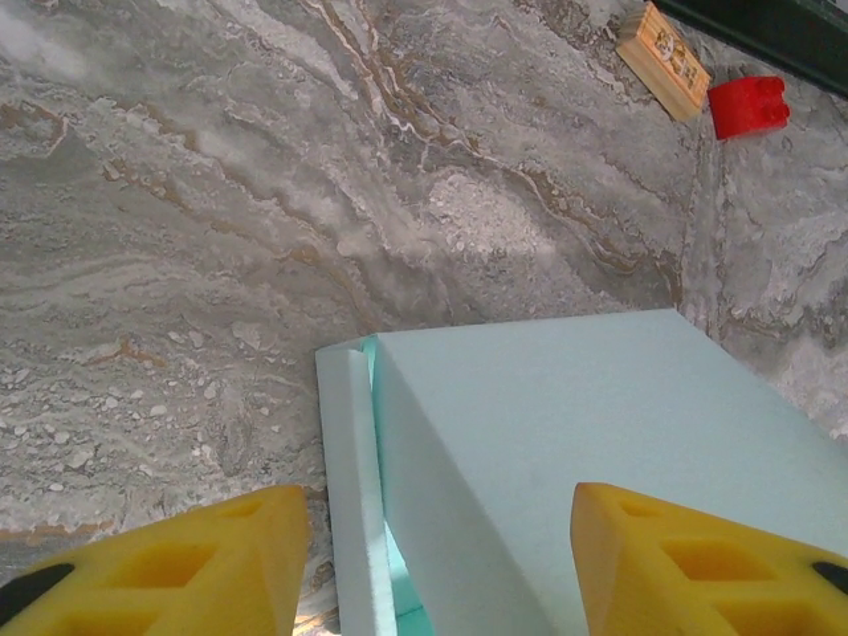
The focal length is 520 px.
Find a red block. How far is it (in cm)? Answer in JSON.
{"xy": [749, 106], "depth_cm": 31.2}
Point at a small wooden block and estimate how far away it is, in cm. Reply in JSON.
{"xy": [669, 60], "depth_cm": 27.8}
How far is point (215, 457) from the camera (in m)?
0.163
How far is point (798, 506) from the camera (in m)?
0.145
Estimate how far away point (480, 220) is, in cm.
22.3
